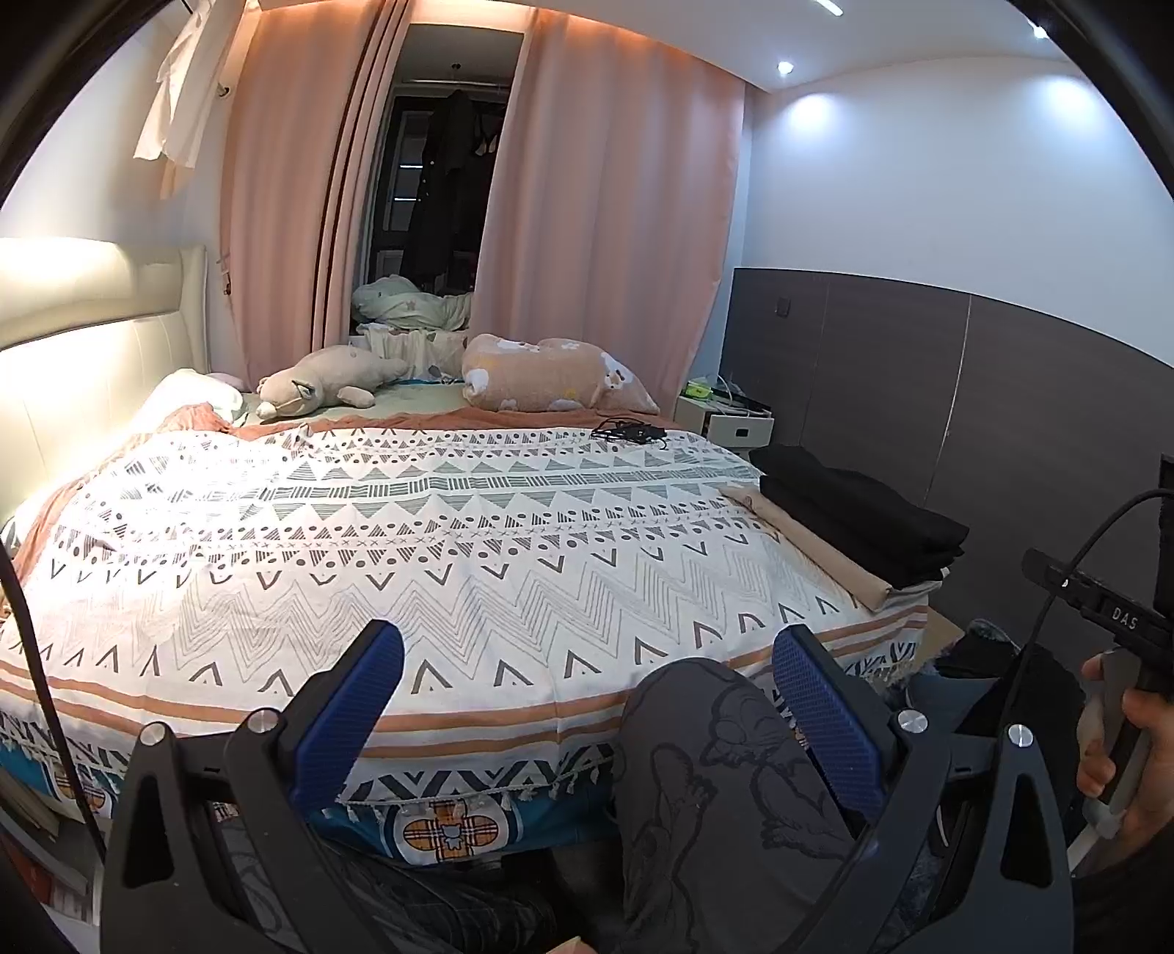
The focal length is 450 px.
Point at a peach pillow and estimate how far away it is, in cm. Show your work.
Position in the image: (551, 375)
Endpoints: (461, 372), (637, 377)
Apparent size = √((637 − 461)² + (377 − 372)²) = 176 px
True size ≈ 59.4 cm
Depth = focal length × true size / apparent size = 450 × 59.4 / 176 = 151.9 cm
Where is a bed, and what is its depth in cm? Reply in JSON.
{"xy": [441, 529], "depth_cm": 63.5}
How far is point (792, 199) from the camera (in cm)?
165.6
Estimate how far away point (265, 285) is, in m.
1.293
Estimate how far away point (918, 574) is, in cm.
51.2
